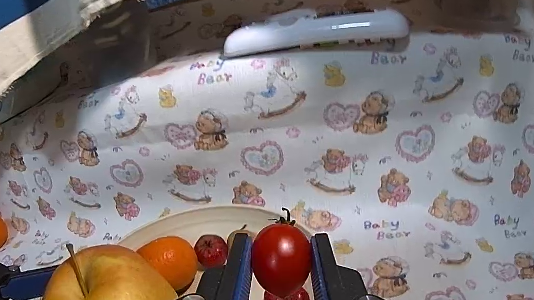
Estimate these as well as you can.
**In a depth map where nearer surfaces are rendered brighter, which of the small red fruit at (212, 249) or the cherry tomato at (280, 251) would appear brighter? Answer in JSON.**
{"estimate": "the cherry tomato"}

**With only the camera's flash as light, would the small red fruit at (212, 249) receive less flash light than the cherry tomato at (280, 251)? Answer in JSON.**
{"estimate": "yes"}

